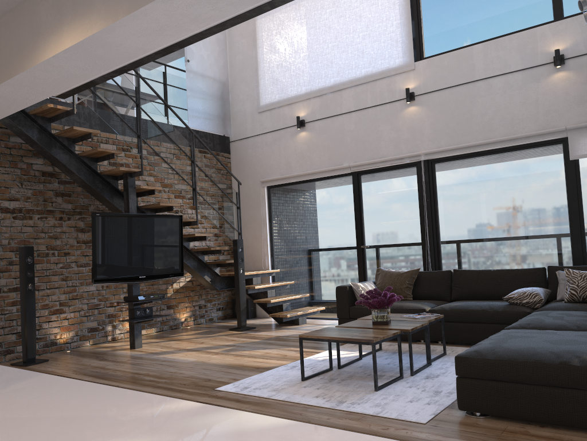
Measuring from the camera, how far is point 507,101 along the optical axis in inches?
228

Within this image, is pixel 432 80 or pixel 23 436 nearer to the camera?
pixel 23 436

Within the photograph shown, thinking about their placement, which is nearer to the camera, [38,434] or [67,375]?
[38,434]

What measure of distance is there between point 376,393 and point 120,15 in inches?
108

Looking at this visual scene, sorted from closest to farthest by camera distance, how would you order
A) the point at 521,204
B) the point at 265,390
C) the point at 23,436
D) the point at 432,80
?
the point at 23,436 → the point at 265,390 → the point at 521,204 → the point at 432,80

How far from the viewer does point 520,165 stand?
18.9ft

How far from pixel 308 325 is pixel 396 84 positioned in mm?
3376

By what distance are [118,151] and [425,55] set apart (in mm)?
3928

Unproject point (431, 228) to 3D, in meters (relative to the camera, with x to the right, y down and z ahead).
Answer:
(1.73, 0.00, 6.34)

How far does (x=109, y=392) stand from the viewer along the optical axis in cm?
106

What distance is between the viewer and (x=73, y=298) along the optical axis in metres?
6.03

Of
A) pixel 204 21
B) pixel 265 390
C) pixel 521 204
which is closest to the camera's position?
pixel 204 21

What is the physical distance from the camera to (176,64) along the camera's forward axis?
9.30m

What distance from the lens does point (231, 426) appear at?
80 centimetres

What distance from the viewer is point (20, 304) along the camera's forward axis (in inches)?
206

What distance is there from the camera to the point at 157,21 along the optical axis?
2.66 metres

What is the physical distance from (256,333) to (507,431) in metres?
4.10

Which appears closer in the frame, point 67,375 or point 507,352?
point 507,352

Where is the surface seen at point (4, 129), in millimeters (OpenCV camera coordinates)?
(-3152, -1078, 5550)

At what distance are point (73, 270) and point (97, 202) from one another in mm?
898

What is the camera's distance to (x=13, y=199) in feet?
18.3

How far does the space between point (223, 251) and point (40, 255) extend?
9.54 ft

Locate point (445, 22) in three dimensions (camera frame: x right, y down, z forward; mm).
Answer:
(1882, -2546, 6287)
